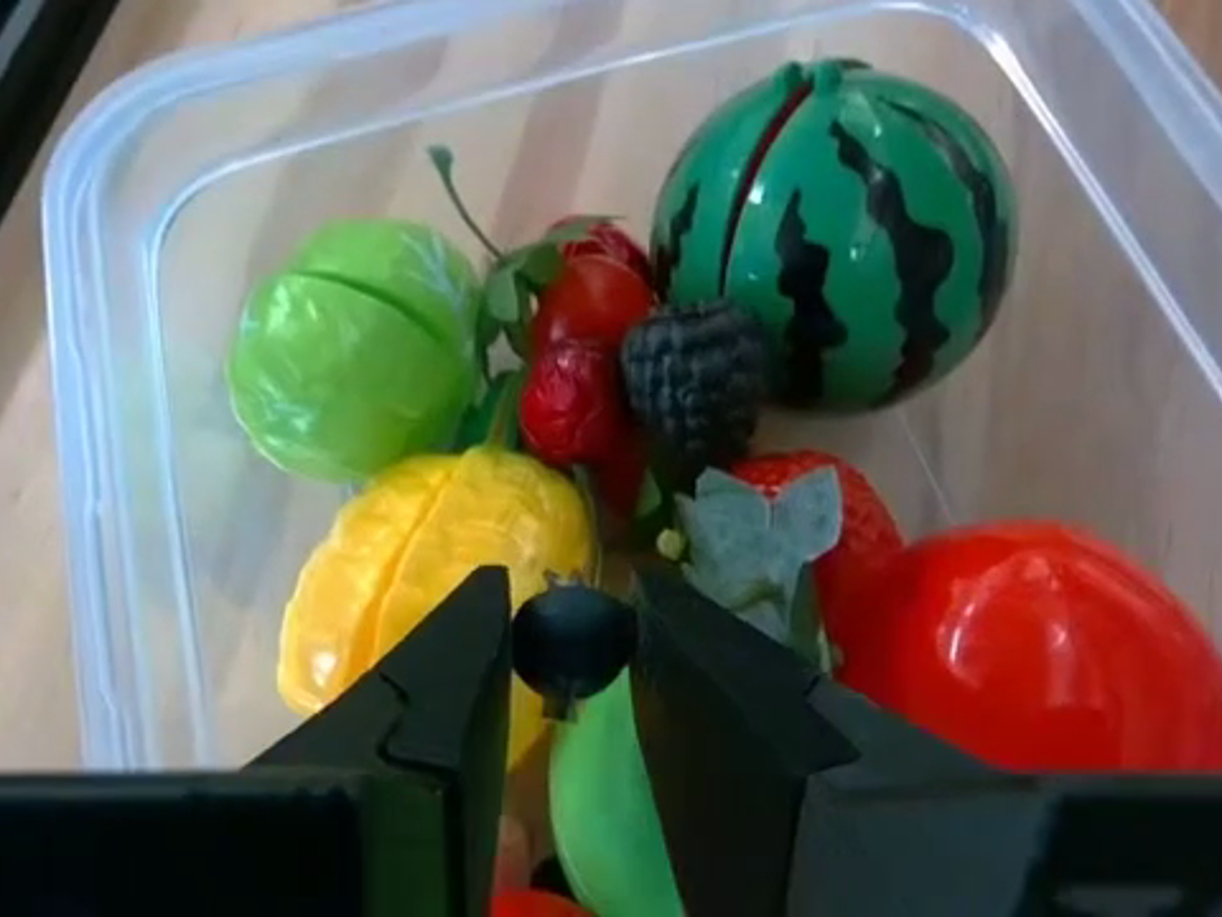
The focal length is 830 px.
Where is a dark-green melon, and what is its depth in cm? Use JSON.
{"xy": [838, 194], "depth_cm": 12.4}
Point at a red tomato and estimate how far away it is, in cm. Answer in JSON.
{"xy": [1014, 638], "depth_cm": 11.3}
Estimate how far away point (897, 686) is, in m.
0.116
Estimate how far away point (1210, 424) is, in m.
0.170
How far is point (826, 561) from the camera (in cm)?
12.2
